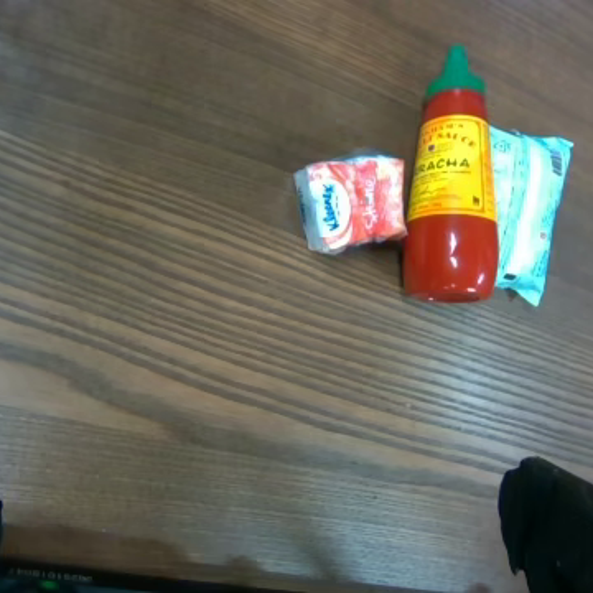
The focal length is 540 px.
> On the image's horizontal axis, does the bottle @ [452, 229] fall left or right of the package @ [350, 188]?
right
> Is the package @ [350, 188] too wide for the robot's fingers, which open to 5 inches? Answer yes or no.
no
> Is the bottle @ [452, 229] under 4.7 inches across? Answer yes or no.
yes
